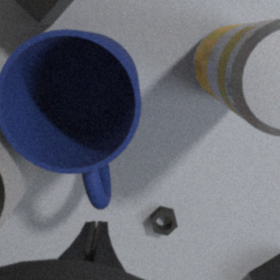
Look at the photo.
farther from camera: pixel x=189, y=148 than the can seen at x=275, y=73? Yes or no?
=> Yes.
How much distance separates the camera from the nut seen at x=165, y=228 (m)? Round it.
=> 0.34 meters from the camera.
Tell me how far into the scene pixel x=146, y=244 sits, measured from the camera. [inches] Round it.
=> Close to 14 inches.
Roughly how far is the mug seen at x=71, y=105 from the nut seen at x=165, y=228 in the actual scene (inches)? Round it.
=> ~5 inches
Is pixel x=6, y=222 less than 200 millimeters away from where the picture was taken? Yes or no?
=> No.
